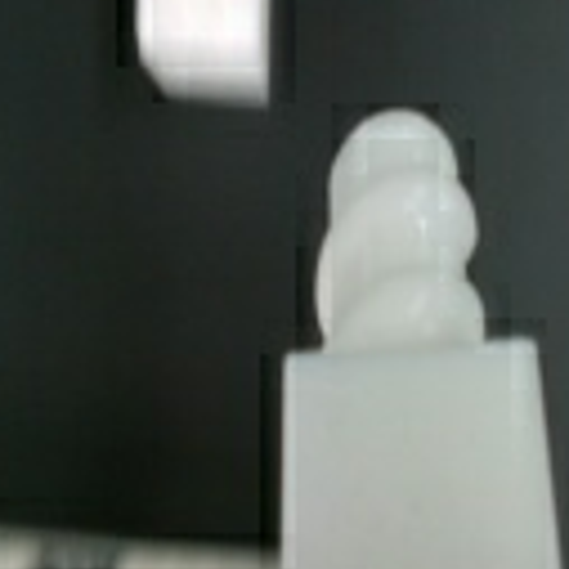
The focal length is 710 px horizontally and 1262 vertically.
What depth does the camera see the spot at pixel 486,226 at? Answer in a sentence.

The estimated depth of the spot at pixel 486,226 from the camera is 208 millimetres.

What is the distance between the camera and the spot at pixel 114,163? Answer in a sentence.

In this image, the depth of the spot at pixel 114,163 is roughly 211 millimetres.

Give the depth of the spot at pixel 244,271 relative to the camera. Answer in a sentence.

Looking through the camera, the spot at pixel 244,271 is about 210 millimetres away.

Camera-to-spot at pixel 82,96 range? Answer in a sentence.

As far as I can tell, the spot at pixel 82,96 is 212 millimetres from the camera.

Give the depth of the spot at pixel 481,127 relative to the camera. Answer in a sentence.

From where the picture was taken, the spot at pixel 481,127 is about 208 millimetres away.

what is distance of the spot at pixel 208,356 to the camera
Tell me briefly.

The spot at pixel 208,356 sits 210 millimetres from the camera.

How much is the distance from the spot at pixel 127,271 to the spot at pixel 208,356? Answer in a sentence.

From the spot at pixel 127,271 to the spot at pixel 208,356 it is 26 millimetres.

